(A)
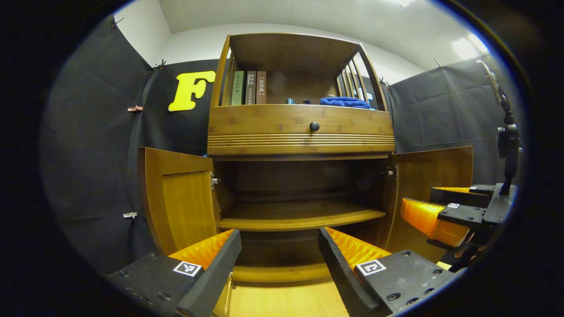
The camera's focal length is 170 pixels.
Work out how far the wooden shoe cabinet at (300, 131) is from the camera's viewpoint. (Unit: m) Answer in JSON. {"result_m": 0.425}
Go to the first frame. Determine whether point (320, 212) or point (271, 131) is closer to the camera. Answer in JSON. {"result": "point (271, 131)"}
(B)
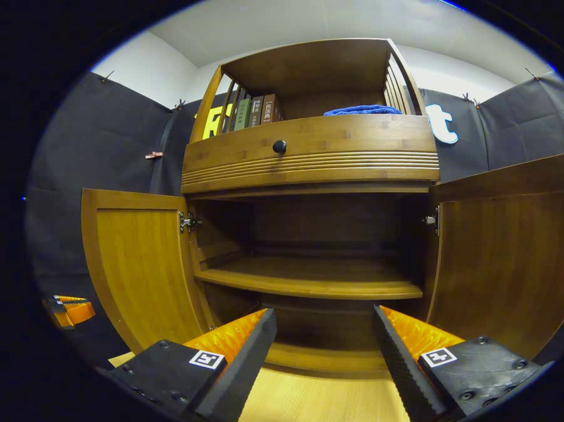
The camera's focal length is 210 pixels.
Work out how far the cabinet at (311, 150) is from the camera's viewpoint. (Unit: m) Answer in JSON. {"result_m": 0.340}
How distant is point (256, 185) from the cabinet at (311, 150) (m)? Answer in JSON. {"result_m": 0.123}
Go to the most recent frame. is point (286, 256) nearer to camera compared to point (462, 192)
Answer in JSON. {"result": false}
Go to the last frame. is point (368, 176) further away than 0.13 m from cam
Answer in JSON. {"result": true}
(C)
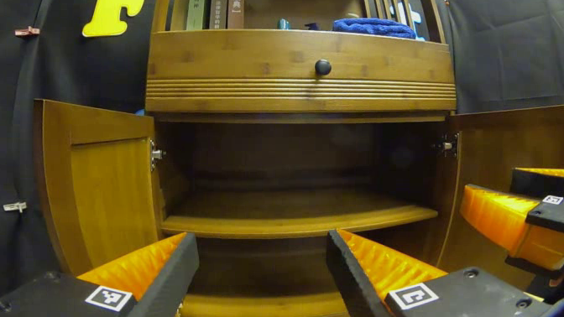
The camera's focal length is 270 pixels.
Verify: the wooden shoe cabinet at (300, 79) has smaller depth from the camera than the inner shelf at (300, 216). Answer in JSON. {"result": true}
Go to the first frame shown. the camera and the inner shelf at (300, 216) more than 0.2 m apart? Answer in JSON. {"result": true}
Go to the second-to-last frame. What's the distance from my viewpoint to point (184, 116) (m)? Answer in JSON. {"result_m": 0.975}
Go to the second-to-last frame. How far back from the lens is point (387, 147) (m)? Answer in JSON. {"result_m": 0.295}
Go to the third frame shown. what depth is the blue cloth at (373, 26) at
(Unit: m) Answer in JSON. {"result_m": 0.494}
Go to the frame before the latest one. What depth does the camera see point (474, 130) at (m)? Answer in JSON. {"result_m": 0.654}
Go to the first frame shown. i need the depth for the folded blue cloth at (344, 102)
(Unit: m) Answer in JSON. {"result_m": 0.527}
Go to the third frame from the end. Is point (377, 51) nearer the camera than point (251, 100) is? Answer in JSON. {"result": false}
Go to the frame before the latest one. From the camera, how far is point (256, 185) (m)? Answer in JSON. {"result_m": 0.373}
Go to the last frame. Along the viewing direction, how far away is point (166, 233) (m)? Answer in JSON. {"result_m": 0.453}
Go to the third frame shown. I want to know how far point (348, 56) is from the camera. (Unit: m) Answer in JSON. {"result_m": 0.414}
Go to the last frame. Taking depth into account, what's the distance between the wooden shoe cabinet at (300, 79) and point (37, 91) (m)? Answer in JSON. {"result_m": 0.956}
